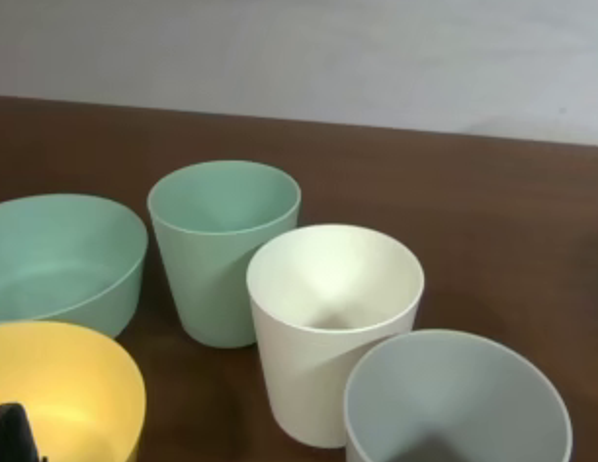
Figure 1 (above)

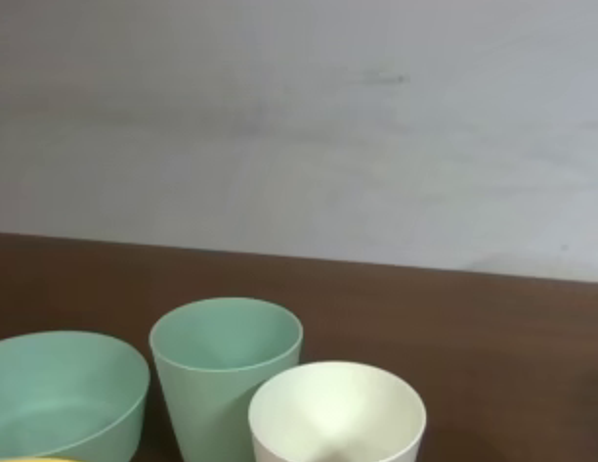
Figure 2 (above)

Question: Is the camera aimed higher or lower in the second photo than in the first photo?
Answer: higher

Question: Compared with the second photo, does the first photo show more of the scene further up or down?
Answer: down

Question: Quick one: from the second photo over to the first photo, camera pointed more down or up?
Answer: down

